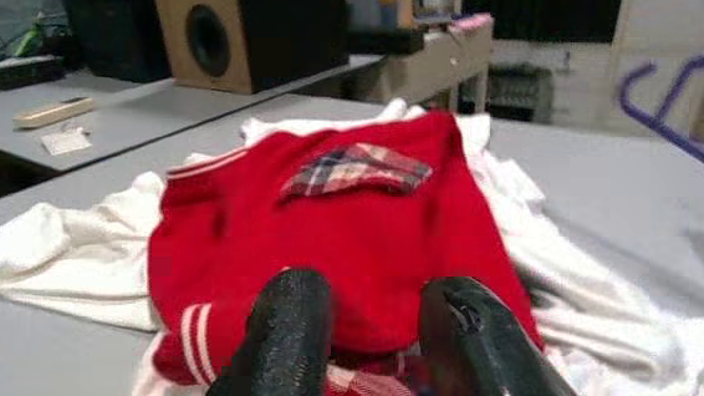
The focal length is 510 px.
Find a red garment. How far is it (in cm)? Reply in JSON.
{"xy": [233, 228], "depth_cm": 29.7}
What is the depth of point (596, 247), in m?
0.374
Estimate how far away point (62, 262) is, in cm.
39.7
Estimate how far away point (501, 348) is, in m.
0.070
